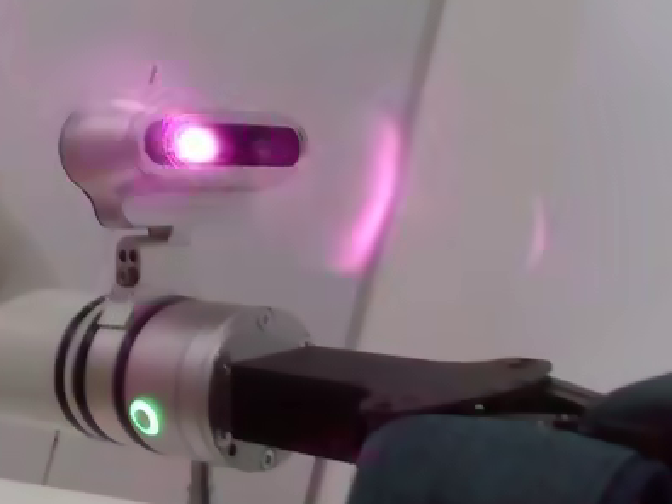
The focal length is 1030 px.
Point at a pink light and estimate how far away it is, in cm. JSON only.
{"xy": [361, 244], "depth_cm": 147.4}
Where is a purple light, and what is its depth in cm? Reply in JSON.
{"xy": [194, 143], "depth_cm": 42.4}
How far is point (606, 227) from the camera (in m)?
0.928
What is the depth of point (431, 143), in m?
1.371
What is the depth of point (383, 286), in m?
1.403
